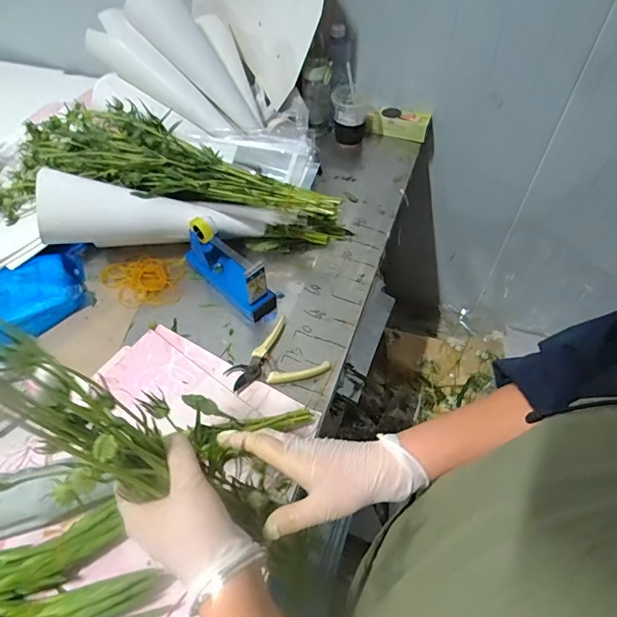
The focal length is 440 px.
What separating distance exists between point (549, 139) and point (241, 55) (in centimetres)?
72.9

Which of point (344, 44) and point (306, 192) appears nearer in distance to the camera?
point (306, 192)

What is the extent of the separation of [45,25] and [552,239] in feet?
4.904

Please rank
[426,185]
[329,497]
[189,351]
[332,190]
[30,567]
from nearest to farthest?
[329,497]
[30,567]
[189,351]
[332,190]
[426,185]

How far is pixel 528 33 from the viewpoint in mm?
739

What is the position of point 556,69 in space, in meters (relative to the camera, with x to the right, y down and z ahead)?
(0.438, -0.423, 0.784)

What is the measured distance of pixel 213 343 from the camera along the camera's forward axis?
0.766 metres

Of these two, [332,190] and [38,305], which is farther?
[332,190]

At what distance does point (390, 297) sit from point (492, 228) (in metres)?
0.346

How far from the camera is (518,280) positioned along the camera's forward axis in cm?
130.0

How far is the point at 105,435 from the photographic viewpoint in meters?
0.301

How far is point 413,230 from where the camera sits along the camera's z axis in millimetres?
1253

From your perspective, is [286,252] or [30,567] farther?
[286,252]

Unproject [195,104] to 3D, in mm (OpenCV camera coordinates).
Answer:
(-237, -427, 928)

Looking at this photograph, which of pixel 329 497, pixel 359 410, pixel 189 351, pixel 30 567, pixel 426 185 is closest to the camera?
pixel 329 497

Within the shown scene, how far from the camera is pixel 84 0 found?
113.5cm

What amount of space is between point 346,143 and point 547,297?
75.5 cm

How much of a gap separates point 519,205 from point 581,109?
307 millimetres

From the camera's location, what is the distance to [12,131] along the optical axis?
3.578 ft

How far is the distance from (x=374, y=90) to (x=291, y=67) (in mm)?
206

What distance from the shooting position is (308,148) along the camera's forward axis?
902 mm

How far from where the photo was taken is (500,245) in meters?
1.238

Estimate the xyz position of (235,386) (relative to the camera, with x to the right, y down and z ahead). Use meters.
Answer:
(-0.119, 0.126, 0.718)
